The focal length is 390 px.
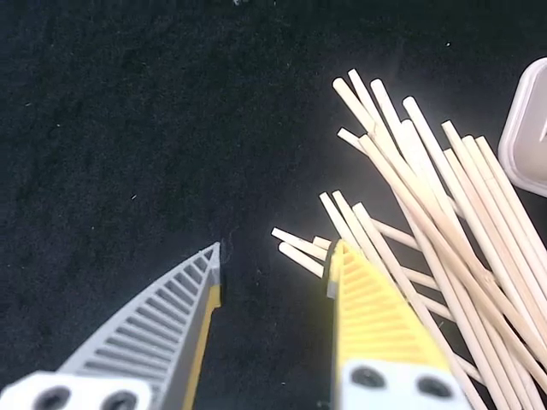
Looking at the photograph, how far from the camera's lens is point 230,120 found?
0.203m

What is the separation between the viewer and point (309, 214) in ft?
0.665

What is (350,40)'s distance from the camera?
20.6 cm

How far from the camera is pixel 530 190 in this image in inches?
8.06

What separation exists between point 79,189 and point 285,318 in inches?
4.90

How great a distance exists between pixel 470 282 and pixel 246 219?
11.7cm

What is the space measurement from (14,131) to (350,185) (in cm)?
17.5

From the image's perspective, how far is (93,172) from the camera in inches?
7.86

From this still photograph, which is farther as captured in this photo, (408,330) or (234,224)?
(234,224)

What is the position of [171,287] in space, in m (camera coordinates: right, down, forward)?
(-0.026, 0.025, 0.111)

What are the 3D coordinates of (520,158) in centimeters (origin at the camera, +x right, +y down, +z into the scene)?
(13.1, -2.1, 20.0)

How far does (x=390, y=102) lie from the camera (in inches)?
8.10

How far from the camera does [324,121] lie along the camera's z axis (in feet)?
0.671

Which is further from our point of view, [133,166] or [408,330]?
[133,166]

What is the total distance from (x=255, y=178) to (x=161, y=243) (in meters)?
0.059

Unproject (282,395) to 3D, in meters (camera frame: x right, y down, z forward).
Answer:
(0.010, 0.100, 0.199)

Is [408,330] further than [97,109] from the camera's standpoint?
No

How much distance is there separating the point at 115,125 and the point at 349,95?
0.400 feet

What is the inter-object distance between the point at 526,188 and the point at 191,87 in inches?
7.22

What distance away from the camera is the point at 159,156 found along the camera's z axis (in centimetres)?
20.1

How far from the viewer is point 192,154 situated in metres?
0.202
